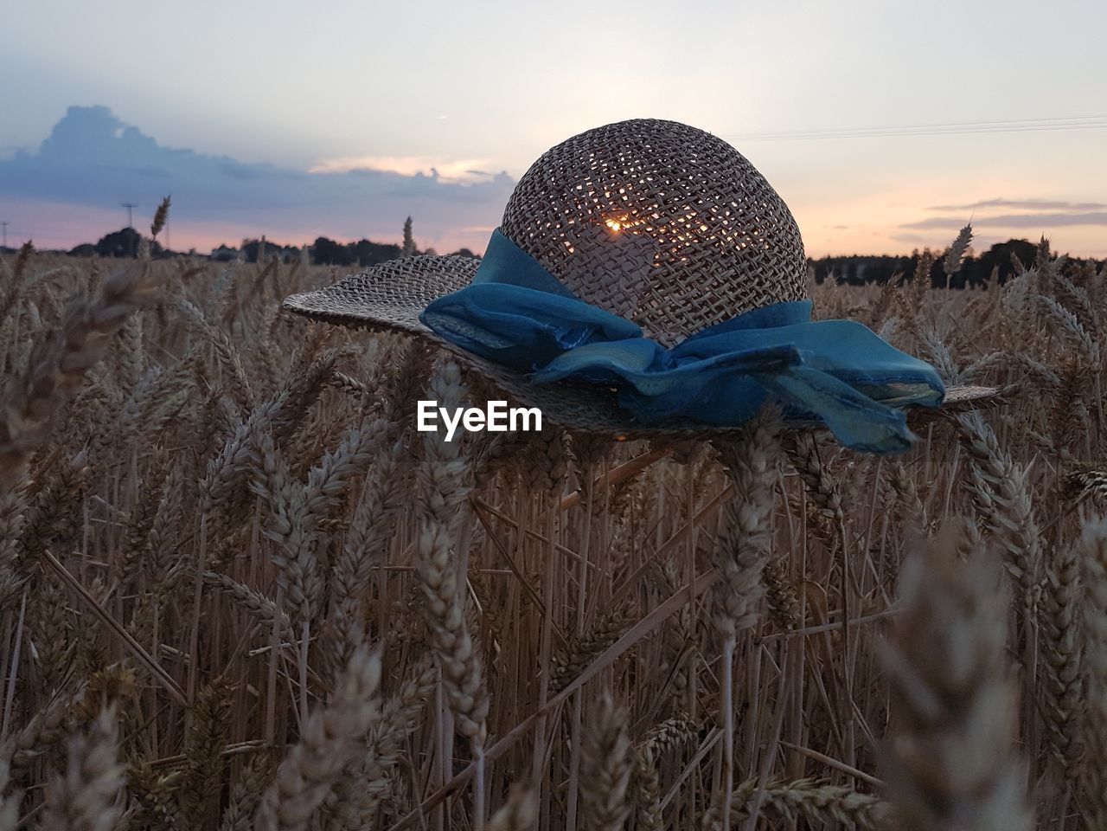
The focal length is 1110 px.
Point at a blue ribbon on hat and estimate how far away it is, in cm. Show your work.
Position in the image: (699, 363)
Edge pixels: (429, 305), (937, 402)
Size in pixels = sqrt((937 - 429)^2 + (402 - 305)^2) = 517 px
Real size ≈ 26.5 cm
Distance from the camera = focal length * real size / size in pixels = 1110 * 26.5 / 517 = 56.9 cm
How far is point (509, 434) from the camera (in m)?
0.621
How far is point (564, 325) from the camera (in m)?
0.580
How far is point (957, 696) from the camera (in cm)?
30.0
